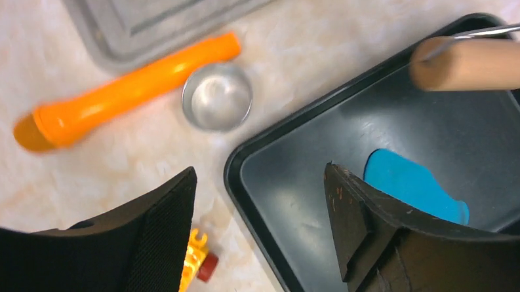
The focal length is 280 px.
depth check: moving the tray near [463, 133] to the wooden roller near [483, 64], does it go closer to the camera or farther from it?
closer
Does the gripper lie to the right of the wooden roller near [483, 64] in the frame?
nope
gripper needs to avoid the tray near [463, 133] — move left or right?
left
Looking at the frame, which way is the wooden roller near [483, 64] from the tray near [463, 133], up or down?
up
